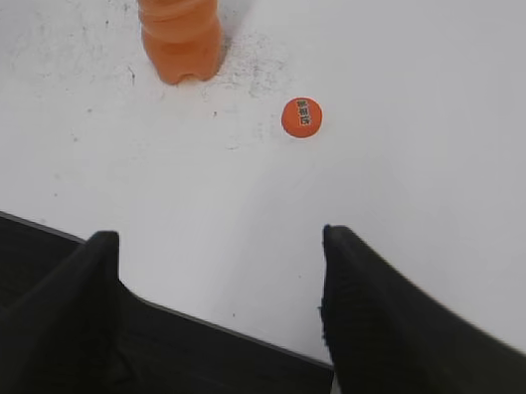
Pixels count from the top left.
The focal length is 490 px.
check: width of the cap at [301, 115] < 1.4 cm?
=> No.
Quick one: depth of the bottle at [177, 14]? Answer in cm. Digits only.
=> 31.1
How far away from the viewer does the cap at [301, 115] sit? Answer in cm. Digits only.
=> 35.0
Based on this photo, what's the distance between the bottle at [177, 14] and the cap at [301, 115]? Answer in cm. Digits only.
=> 11.1
